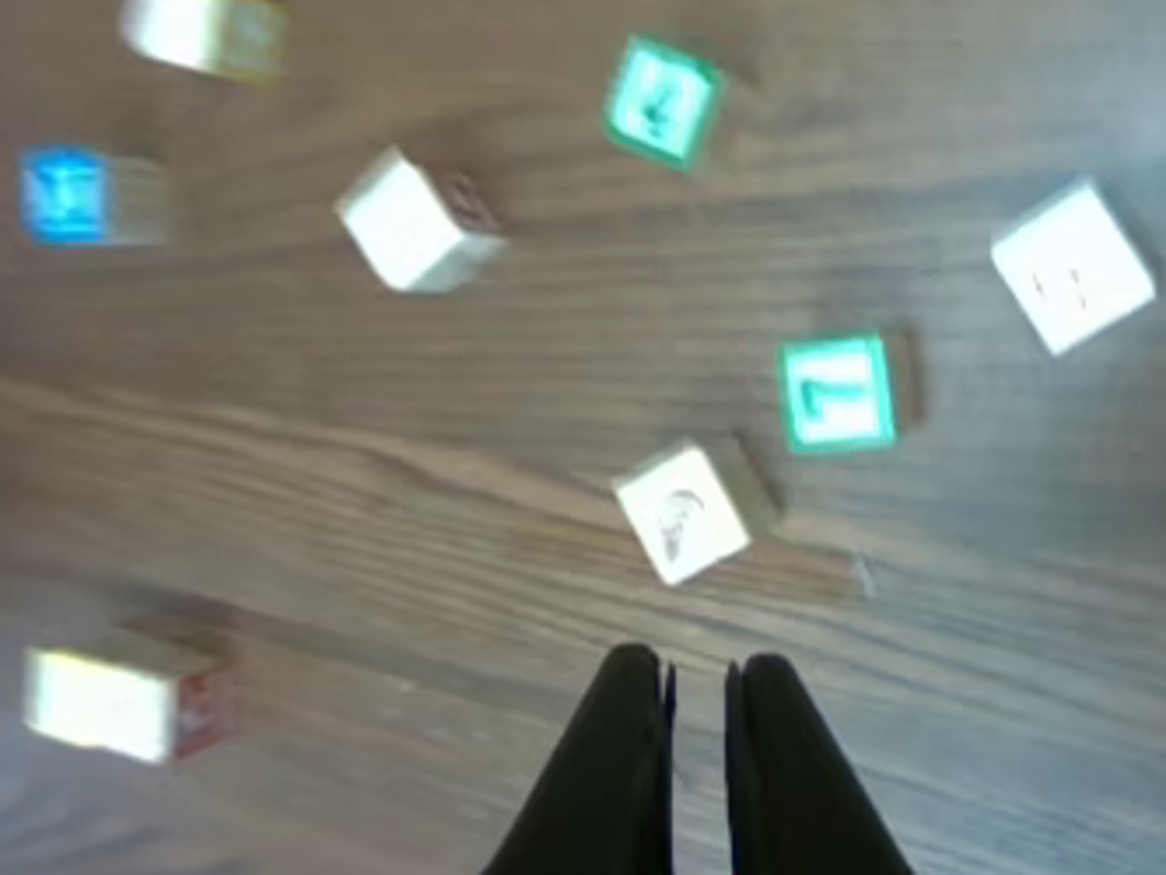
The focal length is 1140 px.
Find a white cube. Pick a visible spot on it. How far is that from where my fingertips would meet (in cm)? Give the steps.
Where the fingertips would meet: pixel (726, 709), depth ≈ 9.5 cm
White cube: pixel (1069, 264), depth ≈ 27.8 cm
Ahead = object depth - fingertip depth = 27.8 - 9.5 = 18.3 cm
Right of the fingertips ≈ 8.4 cm
Down from the fingertips ≈ -4.2 cm
Distance = √(ahead² + right² + down²) = √(18.3² + 8.4² + (-4.2)²) = 20.6 cm
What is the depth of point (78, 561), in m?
0.44
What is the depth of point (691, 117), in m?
0.31
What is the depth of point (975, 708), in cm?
31.7
